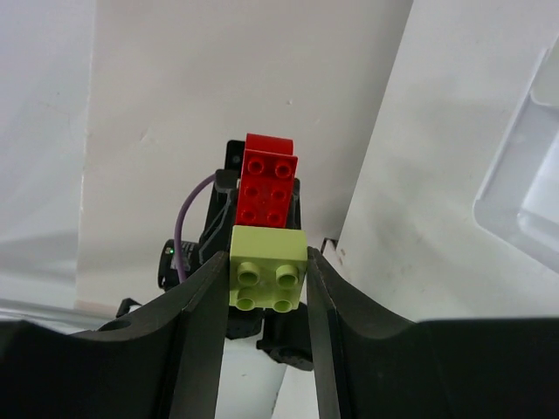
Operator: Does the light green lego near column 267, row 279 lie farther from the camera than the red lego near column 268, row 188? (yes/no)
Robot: No
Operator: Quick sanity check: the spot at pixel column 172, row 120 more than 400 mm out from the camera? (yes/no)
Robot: Yes
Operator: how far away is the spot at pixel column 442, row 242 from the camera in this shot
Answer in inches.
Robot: Its depth is about 15.0 in.
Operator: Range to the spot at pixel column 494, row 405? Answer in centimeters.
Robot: The depth is 2.9 cm.
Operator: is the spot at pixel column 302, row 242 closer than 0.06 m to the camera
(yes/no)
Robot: No
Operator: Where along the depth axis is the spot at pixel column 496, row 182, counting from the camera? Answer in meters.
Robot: Around 0.270 m.
